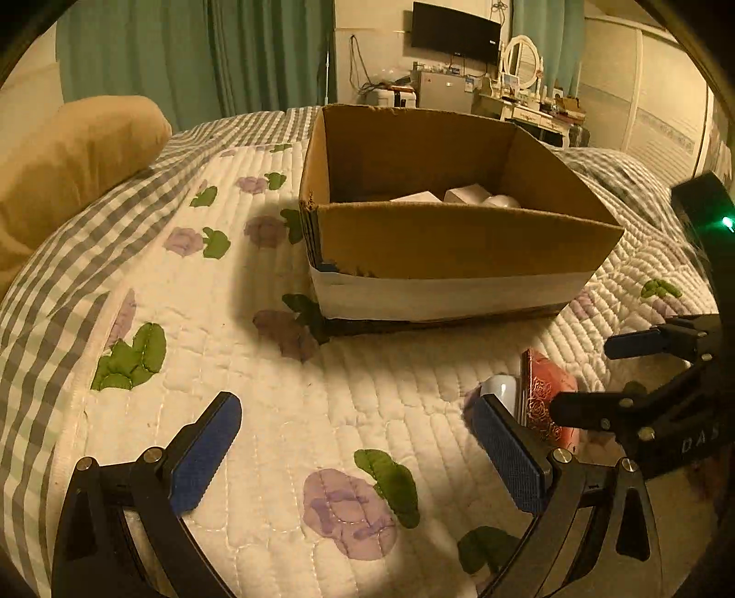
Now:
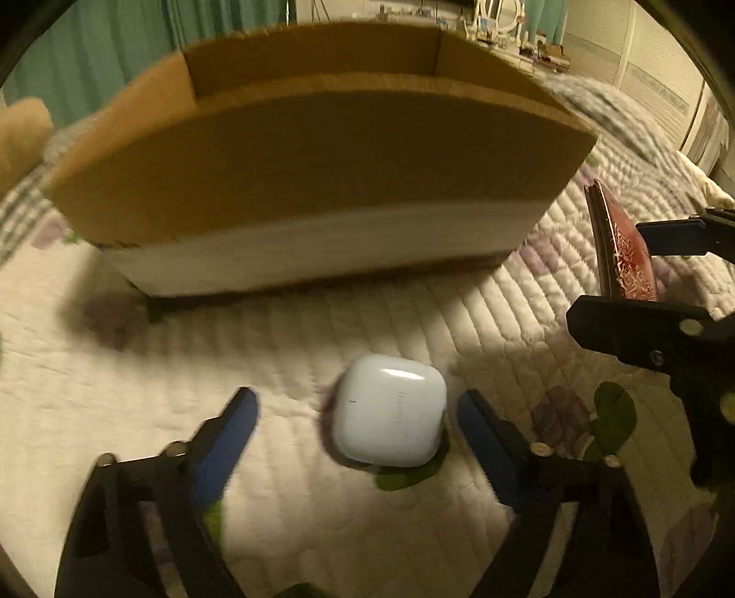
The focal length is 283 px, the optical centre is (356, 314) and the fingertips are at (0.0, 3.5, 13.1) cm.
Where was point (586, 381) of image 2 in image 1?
[615, 386]
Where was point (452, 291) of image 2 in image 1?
[532, 331]
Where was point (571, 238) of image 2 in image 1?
[601, 292]
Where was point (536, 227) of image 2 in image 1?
[581, 288]
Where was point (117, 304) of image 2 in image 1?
[282, 321]
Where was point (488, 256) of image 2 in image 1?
[554, 308]
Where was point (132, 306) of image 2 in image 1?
[296, 325]
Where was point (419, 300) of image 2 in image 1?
[515, 337]
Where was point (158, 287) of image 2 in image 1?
[344, 312]
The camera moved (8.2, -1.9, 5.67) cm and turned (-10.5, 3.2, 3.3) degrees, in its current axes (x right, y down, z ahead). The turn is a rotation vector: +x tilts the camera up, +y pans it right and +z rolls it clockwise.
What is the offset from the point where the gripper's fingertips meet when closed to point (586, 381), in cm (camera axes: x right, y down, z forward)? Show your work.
Same point in image 1: (615, 386)
Lens distortion: too large to triangulate
Estimated depth: about 11.3 cm
Right of the camera: about 12.6 cm
Down from the camera: about 3.6 cm
Offset = (right, down, depth) - fingertips = (12.6, 3.6, 11.3) - (0.0, 3.5, 13.1) = (12.6, 0.1, -1.8) cm
Would the fingertips close on that exact spot? no
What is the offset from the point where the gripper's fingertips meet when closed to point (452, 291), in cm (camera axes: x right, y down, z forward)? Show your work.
Same point in image 1: (532, 331)
Lens distortion: too large to triangulate
Estimated depth: about 15.5 cm
Right of the camera: about 5.5 cm
Down from the camera: about -1.3 cm
Offset = (right, down, depth) - fingertips = (5.5, -1.3, 15.5) - (0.0, 3.5, 13.1) = (5.5, -4.8, 2.4) cm
Would the fingertips close on that exact spot? no
